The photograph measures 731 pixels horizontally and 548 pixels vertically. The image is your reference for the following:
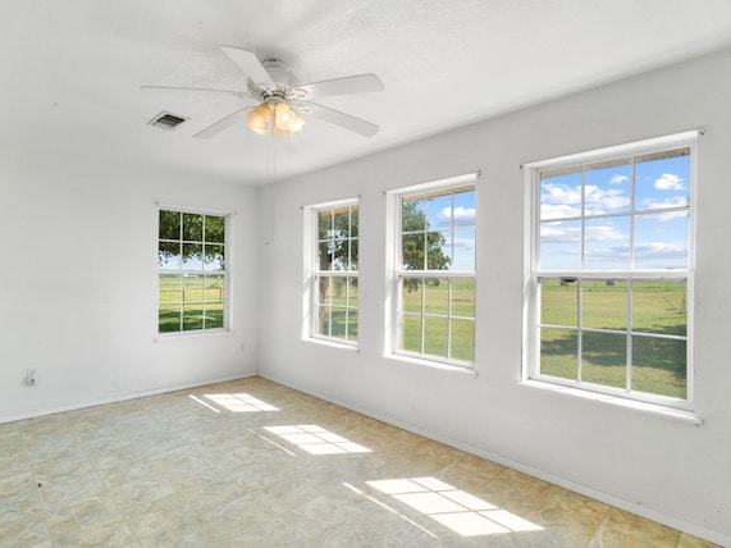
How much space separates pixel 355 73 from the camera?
7.58 ft

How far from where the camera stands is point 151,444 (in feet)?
10.5

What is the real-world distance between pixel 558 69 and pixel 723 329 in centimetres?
169

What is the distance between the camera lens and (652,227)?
2.47 meters

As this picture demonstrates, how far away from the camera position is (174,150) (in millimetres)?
3786

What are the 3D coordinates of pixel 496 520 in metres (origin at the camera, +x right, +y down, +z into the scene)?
(0.76, 1.44, 2.30)

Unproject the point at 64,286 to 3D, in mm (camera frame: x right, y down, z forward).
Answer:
(-3105, 125, 3958)

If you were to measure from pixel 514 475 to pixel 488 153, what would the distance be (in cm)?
238

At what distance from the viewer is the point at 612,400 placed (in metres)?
2.50

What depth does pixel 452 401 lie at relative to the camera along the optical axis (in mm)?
3275

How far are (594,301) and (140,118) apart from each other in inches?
141

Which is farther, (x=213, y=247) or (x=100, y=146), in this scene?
(x=213, y=247)

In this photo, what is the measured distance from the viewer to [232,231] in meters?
5.21

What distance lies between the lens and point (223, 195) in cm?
510

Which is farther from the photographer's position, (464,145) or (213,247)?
(213,247)

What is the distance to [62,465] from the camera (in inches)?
111

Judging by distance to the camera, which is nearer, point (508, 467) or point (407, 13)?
point (407, 13)

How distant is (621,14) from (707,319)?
5.37ft

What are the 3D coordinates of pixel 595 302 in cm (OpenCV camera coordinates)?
(154, 19, 266)

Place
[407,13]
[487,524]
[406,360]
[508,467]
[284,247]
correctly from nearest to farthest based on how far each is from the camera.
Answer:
[407,13] → [487,524] → [508,467] → [406,360] → [284,247]

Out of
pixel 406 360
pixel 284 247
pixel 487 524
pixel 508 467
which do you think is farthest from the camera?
pixel 284 247

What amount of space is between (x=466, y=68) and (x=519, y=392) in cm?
220

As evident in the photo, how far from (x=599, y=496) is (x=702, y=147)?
214 centimetres
